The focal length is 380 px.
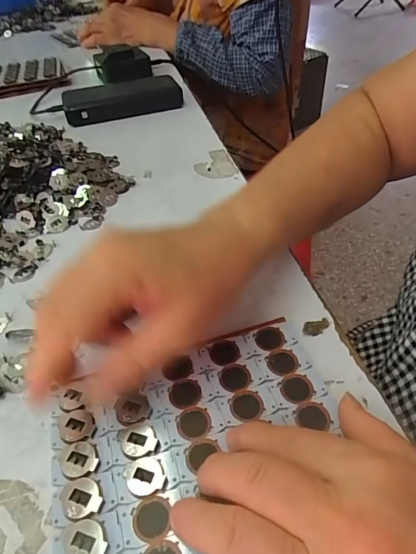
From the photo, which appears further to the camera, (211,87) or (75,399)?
(211,87)

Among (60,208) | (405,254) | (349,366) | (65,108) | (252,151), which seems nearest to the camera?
(349,366)

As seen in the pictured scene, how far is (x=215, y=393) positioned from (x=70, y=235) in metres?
0.20

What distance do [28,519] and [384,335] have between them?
274 millimetres

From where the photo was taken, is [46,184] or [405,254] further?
[405,254]

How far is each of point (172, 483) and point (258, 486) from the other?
6.2 centimetres

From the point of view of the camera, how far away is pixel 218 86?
2.334 ft

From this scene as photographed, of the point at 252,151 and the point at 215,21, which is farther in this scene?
the point at 252,151

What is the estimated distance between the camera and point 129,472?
18.3cm

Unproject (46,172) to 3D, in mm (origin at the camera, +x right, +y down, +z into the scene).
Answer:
(-163, -106, 380)

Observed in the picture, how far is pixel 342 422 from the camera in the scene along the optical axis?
0.19 meters

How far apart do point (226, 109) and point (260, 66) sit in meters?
0.15

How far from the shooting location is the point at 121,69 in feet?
1.89

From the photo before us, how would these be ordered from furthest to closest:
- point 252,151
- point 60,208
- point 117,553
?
point 252,151
point 60,208
point 117,553

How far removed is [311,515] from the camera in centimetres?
12.4

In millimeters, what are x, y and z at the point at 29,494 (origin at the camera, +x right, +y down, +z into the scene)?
(-87, 107, 184)

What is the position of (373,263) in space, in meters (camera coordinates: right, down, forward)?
(0.596, -0.050, 1.360)

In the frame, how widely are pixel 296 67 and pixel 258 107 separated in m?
0.11

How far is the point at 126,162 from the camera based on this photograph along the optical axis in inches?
16.33

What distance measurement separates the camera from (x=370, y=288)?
50.30 inches

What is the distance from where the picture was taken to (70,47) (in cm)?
73.8

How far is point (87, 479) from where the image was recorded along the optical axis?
18.2 centimetres

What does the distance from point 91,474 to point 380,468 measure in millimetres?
133
